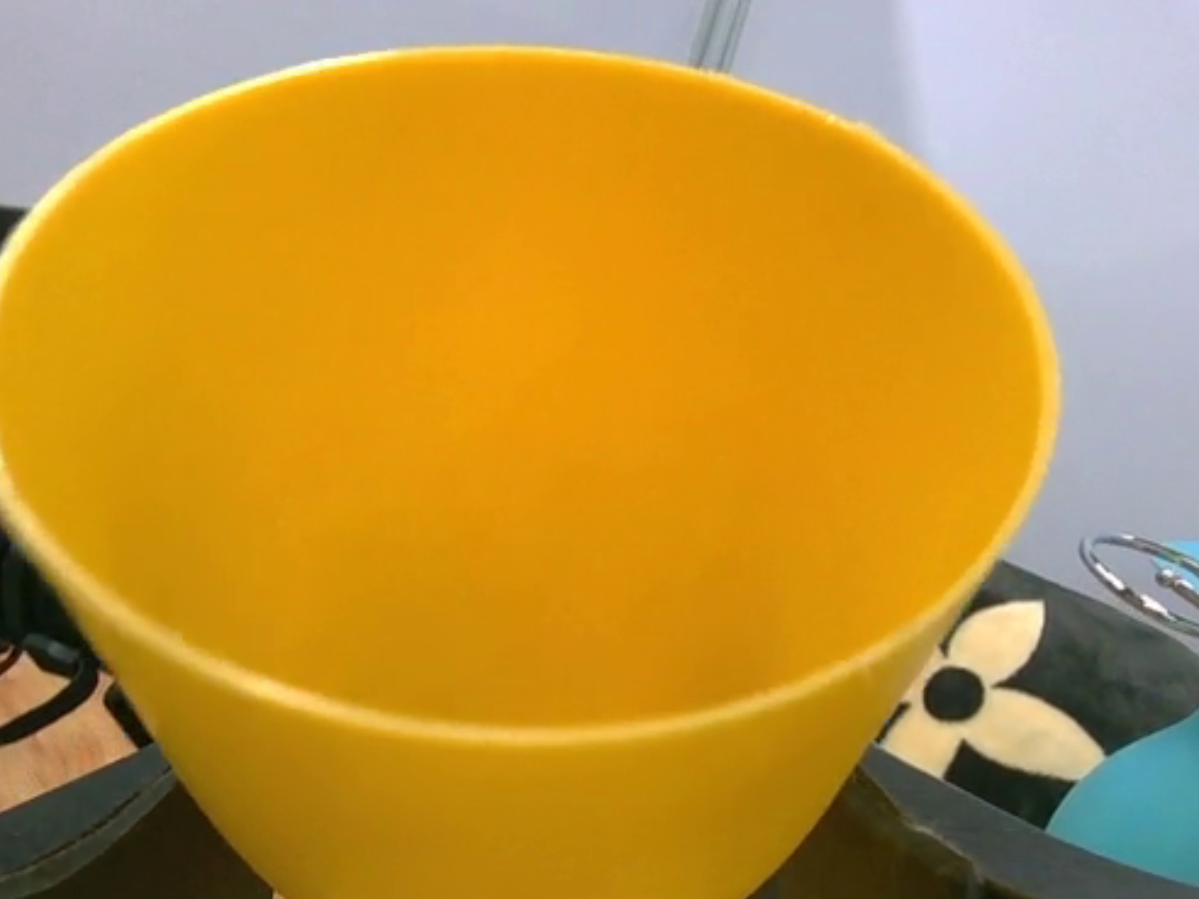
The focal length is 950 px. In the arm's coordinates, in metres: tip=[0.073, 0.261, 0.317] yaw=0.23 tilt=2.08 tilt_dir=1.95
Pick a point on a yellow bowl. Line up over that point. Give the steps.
Yellow bowl: at (515, 447)
Spot straight below the gripper: (524, 700)
Gap right in the image: about -0.011 m
Gap up in the image: about -0.004 m
Image right, in the arm's axes = (cos(yaw), sin(yaw)) = (cos(0.23), sin(0.23)) = (0.974, 0.228)
Image up, in the arm's axes = (-sin(yaw), cos(yaw)) = (-0.228, 0.974)
Move = gap right * image right + gap up * image up = -0.011 * (0.974, 0.228) + (-0.004) * (-0.228, 0.974) = (-0.010, -0.006) m
Goal = tip + move = (0.073, 0.261) + (-0.010, -0.006) = (0.063, 0.255) m
Distance to move = sqrt((-0.010)^2 + (-0.006)^2) = 0.012 m
Lined up to begin with (within 0.02 m)? 0.012 < 0.02, so yes
